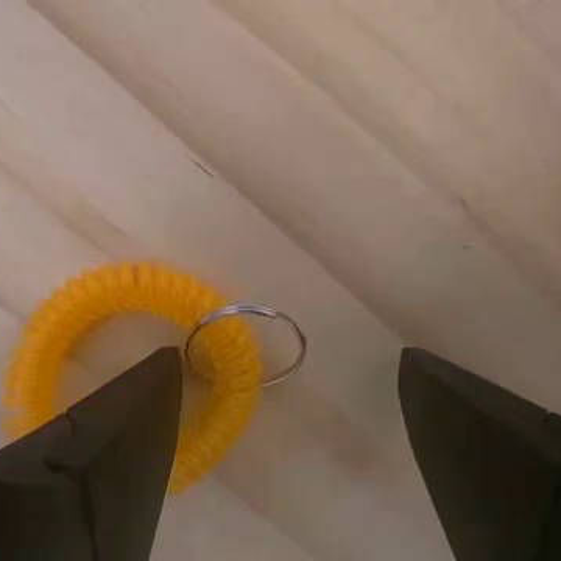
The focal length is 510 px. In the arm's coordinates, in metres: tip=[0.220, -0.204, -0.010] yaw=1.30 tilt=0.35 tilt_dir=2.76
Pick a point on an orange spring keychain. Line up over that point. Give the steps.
Orange spring keychain: at (128, 287)
Where the gripper would land: (289, 361)
Gap right in the picture ≈ -0.036 m
Gap up in the picture ≈ 0.018 m
Picture right, in the arm's axes = (cos(yaw), sin(yaw)) = (cos(1.30), sin(1.30)) = (0.267, 0.964)
Picture up, in the arm's axes = (-sin(yaw), cos(yaw)) = (-0.964, 0.267)
Move = gap right × picture right + gap up × picture up = -0.036 × (0.267, 0.964) + 0.018 × (-0.964, 0.267) = (-0.027, -0.030) m
New position = tip + move = (0.220, -0.204) + (-0.027, -0.030) = (0.193, -0.234) m
Length of the move = √((-0.027)² + (-0.030)²) = 0.040 m
Lined up before moving (within 0.02 m)? 0.040 ≥ 0.02, so no
